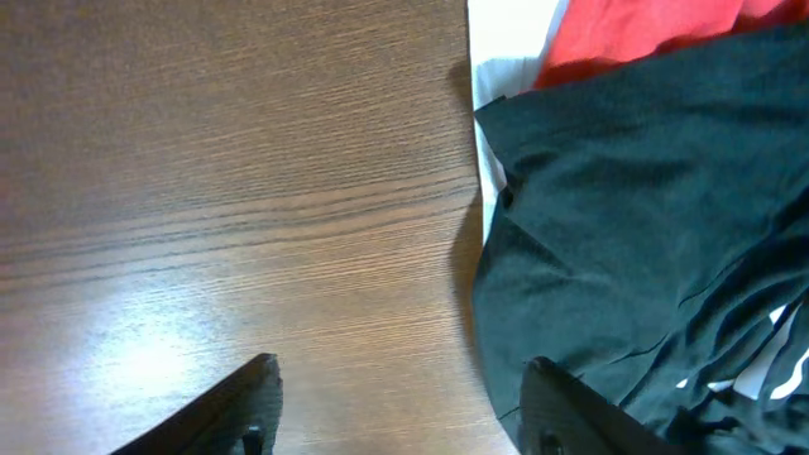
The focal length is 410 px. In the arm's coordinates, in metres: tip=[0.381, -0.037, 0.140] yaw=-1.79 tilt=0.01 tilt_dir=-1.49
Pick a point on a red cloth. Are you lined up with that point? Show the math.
Red cloth: at (632, 30)
Spot straight below the gripper: (398, 179)
Gap right in the picture: about 0.106 m
Gap up in the picture: about 0.077 m
Picture right, in the arm's axes = (cos(yaw), sin(yaw)) = (cos(-1.79), sin(-1.79)) = (-0.217, -0.976)
Picture up, in the arm's axes = (-sin(yaw), cos(yaw)) = (0.976, -0.217)
Move = gap right * picture right + gap up * picture up = 0.106 * (-0.217, -0.976) + 0.077 * (0.976, -0.217) = (0.052, -0.120) m
New position = tip + move = (0.381, -0.037) + (0.052, -0.120) = (0.433, -0.157) m
Length of the move = sqrt(0.052^2 + (-0.120)^2) = 0.131 m
Lined up (within 0.02 m)? 0.131 >= 0.02, so no
